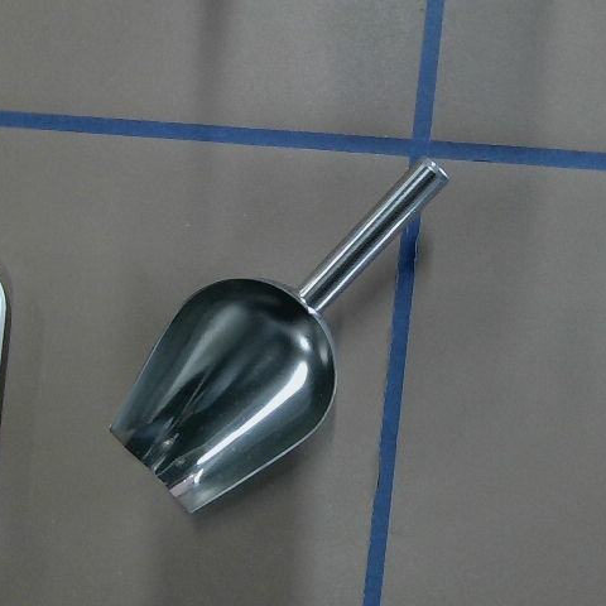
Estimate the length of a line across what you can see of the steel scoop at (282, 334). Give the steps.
Physical size ≈ 23.3 cm
Edge pixels: (148, 466), (445, 174)
Apparent size = √((445 - 148)² + (466 - 174)²) = 417 px
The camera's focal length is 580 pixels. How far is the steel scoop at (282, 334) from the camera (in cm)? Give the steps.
Distance = focal length · physical size / apparent size = 580 · 23.3 / 417 = 32.4 cm
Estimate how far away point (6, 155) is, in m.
0.37
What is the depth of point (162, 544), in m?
0.36
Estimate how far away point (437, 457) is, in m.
0.34
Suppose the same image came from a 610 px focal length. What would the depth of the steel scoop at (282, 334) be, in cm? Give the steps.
Distance = focal length · physical size / apparent size = 610 · 23.3 / 417 = 34.1 cm
